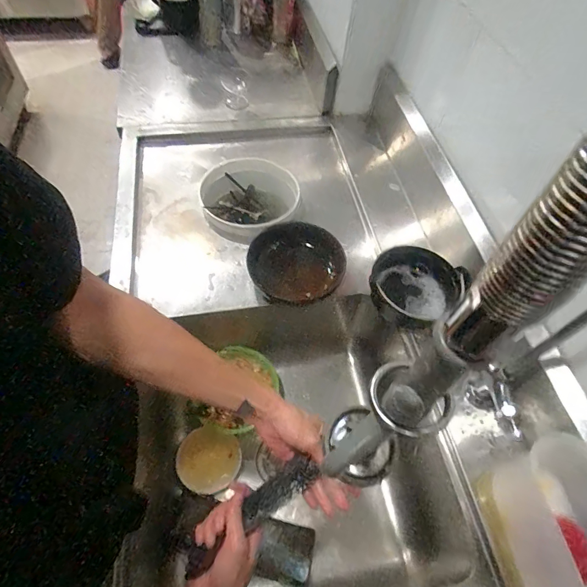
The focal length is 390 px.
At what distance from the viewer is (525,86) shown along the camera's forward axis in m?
0.829

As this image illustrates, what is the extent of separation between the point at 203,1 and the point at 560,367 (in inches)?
55.30

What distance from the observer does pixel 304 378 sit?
102.7cm

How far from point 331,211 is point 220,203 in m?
0.300

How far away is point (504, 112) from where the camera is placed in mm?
1013

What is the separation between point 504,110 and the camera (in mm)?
995

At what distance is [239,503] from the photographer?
1.735ft

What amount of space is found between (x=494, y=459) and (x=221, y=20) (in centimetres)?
142.1

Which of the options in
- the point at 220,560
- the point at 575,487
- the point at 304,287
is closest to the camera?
the point at 220,560

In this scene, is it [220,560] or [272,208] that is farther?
[272,208]

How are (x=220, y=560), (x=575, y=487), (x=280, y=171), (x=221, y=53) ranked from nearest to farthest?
1. (x=220, y=560)
2. (x=575, y=487)
3. (x=280, y=171)
4. (x=221, y=53)

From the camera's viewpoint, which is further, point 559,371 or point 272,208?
point 272,208

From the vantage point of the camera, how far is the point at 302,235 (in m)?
0.819

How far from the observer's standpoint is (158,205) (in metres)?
0.924

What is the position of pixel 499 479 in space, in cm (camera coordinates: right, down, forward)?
(32.6, 29.4, 62.1)

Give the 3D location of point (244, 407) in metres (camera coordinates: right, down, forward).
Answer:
(-0.064, 0.150, 0.516)

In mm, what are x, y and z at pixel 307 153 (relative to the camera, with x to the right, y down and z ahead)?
(38, -377, 1060)

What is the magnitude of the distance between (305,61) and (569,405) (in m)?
1.128

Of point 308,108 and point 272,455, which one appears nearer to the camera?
point 272,455

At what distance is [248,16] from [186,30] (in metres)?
0.213

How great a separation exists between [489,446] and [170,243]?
73.4 centimetres

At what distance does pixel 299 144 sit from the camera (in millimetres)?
1061

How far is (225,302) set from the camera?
2.617ft
